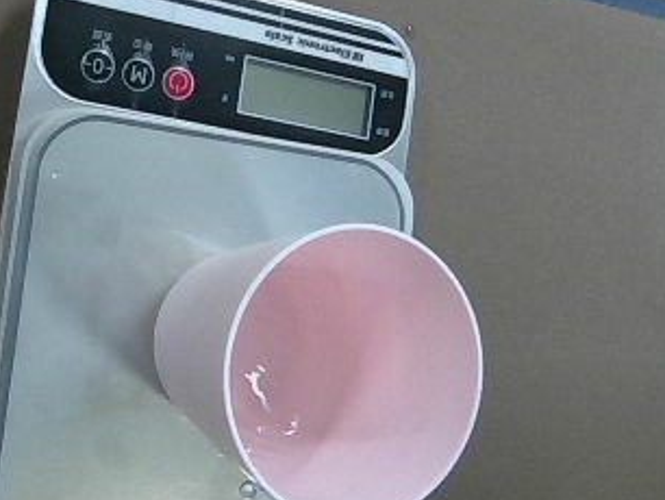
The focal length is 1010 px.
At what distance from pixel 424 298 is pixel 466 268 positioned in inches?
5.65

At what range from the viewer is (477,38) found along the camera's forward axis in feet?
1.412

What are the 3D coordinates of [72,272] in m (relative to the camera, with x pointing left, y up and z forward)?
(0.083, -0.008, 0.318)

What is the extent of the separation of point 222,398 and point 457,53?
220mm

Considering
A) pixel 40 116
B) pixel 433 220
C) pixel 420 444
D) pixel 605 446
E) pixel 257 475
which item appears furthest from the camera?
pixel 605 446

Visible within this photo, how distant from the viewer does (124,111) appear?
13.28 inches

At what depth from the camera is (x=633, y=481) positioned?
47.7 cm

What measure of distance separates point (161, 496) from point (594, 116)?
10.03 inches

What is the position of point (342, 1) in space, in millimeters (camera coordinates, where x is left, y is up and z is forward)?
(-4, 99, 399)

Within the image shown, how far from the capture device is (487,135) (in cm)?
43.5

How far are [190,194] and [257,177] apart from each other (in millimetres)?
25

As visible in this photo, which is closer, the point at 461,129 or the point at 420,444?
the point at 420,444

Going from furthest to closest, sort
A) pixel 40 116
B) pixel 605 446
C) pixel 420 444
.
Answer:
pixel 605 446 → pixel 40 116 → pixel 420 444

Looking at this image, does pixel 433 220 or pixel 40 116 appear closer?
pixel 40 116

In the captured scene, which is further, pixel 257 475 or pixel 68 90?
pixel 68 90

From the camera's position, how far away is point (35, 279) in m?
0.313

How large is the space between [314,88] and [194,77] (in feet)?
0.154

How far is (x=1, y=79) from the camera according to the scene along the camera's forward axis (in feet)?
1.104

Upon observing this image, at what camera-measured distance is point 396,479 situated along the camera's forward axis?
29.4 centimetres

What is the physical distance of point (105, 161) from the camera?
32.1 centimetres

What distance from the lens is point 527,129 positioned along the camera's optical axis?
0.444m

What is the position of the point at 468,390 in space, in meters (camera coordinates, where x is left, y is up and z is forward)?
(-0.037, -0.038, 0.289)

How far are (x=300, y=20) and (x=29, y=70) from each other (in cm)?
10.3
